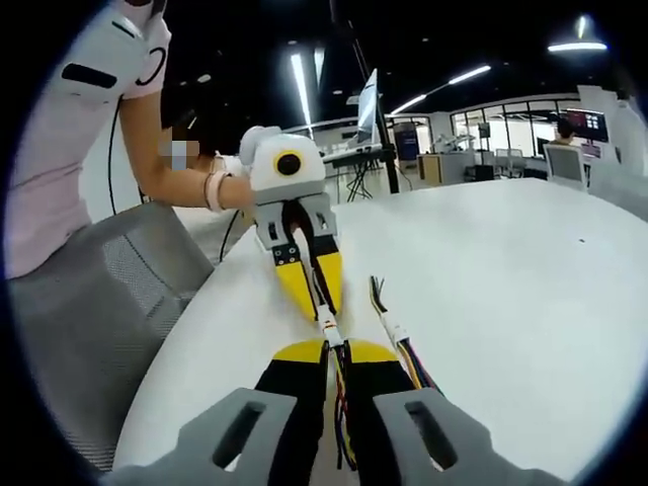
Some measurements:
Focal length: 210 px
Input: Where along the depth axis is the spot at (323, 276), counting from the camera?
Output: I'd estimate 7 inches.
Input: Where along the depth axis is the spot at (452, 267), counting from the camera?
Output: I'd estimate 8 inches.
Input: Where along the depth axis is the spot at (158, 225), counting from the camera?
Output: I'd estimate 10 inches.
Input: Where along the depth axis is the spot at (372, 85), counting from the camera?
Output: I'd estimate 21 inches.
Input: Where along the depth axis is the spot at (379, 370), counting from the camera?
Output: I'd estimate 3 inches.
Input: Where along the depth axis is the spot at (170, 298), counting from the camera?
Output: I'd estimate 9 inches.
